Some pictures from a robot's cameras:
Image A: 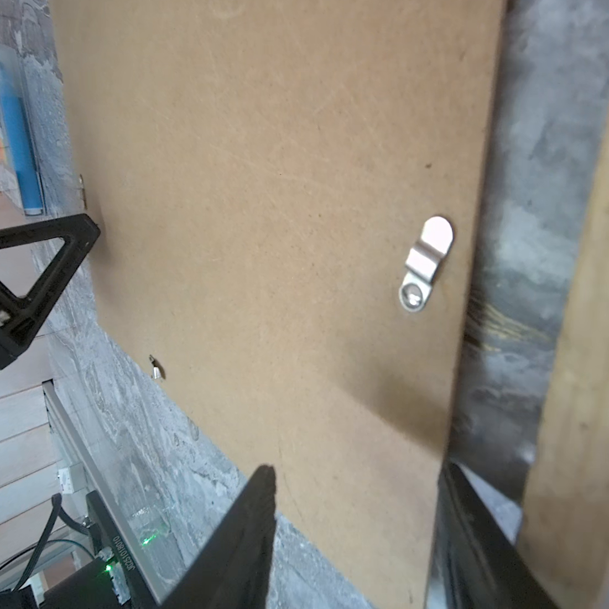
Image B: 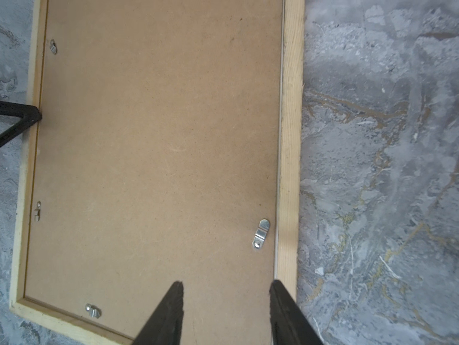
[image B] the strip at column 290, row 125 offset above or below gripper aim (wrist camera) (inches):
up 2.0
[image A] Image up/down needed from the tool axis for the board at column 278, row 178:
up
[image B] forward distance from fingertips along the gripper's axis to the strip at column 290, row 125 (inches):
3.7
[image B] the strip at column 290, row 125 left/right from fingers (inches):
right 2.0
